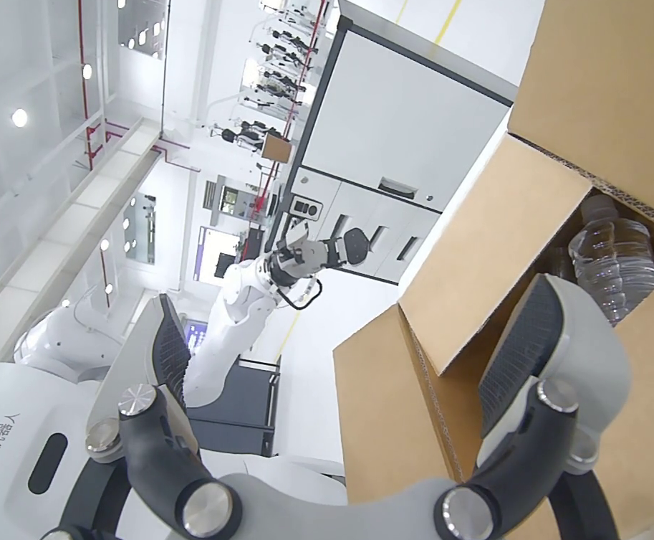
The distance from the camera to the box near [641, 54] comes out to 17.4 cm.
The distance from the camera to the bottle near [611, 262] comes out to 29.4 cm.
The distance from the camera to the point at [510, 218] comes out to 30.1 cm.
